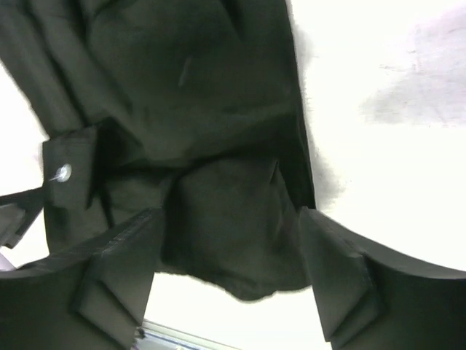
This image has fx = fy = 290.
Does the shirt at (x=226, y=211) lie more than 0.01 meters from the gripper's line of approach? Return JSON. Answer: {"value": true}
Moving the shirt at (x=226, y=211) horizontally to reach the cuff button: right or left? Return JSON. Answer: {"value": "left"}
